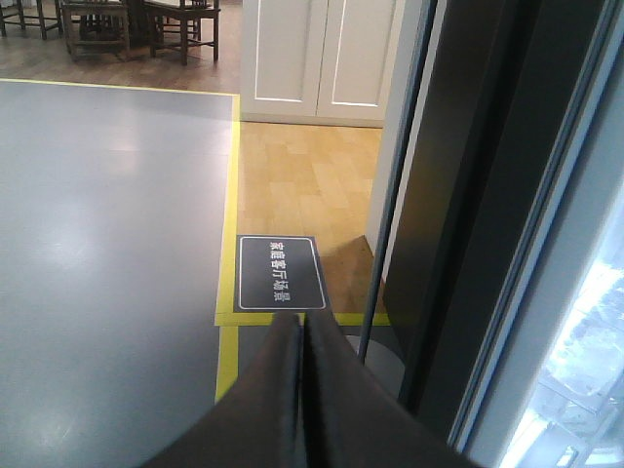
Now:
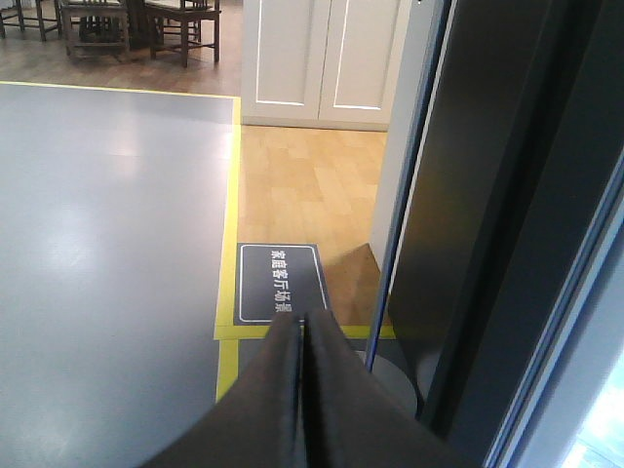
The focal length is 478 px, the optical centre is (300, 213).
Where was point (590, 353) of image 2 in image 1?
[545, 303]
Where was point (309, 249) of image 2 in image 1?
[307, 241]
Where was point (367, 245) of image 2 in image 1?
[363, 237]
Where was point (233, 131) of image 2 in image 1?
[232, 127]
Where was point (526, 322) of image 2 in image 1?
[489, 276]
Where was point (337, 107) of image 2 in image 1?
[335, 104]
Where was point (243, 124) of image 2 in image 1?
[242, 120]
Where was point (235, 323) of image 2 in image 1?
[235, 310]
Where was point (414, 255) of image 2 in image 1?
[407, 244]
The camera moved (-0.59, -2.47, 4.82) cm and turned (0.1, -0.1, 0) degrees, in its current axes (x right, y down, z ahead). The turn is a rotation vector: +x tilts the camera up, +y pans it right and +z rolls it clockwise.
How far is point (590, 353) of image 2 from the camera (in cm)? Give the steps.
In image 1: (545, 303)
Lens distortion: small
Corrected for the turn = (545, 303) rotated by (-0.1, 0.1, 0) degrees = (546, 304)
Disparity in y = 304 - 353 = -49 px
Pixels from centre = 304 - 213 = 91 px
Depth = (focal length · move down - pixels from centre · move ahead) / disparity = (478 · (-2.47) - 91 · 4.82) / (-49) = (-1180.66 - 438.62) / (-49) = -1619.28 / (-49) = 33.0 cm
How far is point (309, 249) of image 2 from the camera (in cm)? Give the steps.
In image 1: (307, 241)
Lens distortion: small
Corrected for the turn = (307, 241) rotated by (-0.1, 0.1, 0) degrees = (308, 242)
Disparity in y = 242 - 249 = -7 px, too small to triangulate
Depth ≈ 184.4 cm
